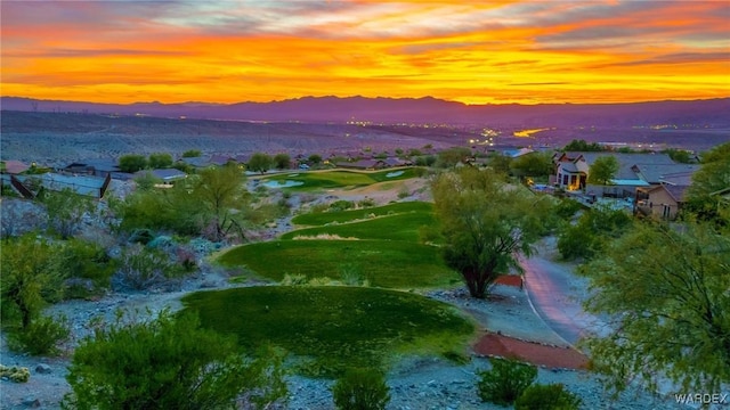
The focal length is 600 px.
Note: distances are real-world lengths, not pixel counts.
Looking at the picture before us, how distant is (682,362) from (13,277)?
1694 cm

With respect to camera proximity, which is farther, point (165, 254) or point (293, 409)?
point (165, 254)

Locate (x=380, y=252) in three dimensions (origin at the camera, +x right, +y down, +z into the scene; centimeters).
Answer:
(81, 248, 3162)

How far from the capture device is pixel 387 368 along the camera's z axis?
15.8 m

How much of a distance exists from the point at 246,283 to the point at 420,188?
41.8m

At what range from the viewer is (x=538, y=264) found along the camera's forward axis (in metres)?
32.3

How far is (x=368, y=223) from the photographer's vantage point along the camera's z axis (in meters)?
44.5

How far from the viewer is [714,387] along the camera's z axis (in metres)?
11.5

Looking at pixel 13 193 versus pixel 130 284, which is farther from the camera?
pixel 13 193

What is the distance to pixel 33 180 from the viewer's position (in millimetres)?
56531

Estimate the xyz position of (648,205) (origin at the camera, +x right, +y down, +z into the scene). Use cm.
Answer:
(2068, 4, 4409)

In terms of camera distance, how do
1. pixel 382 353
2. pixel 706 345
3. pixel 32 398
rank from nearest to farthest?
pixel 706 345 < pixel 32 398 < pixel 382 353

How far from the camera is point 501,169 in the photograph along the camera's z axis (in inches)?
2906

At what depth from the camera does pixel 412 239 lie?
37688 millimetres

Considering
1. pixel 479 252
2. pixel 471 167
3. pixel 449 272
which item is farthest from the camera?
pixel 471 167

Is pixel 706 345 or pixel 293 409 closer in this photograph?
pixel 706 345

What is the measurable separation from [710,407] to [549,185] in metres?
57.9

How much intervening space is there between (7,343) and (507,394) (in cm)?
1335

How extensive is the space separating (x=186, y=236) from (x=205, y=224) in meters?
1.52

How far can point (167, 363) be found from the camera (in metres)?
9.26

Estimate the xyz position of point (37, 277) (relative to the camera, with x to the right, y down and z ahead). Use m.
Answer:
(-9.61, 2.12, 17.70)

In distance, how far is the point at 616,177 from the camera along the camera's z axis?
62.2m

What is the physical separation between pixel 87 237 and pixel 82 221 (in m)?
5.10
